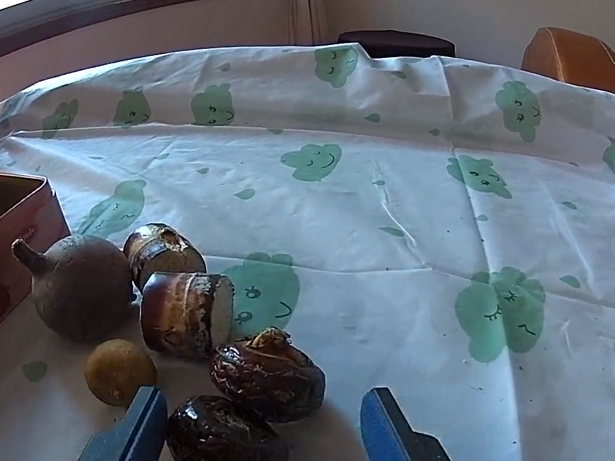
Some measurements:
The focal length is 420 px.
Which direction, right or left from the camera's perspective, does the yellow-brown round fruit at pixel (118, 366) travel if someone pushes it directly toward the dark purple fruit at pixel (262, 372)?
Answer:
Right
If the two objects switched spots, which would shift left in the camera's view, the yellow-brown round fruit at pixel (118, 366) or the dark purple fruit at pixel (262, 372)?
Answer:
The dark purple fruit
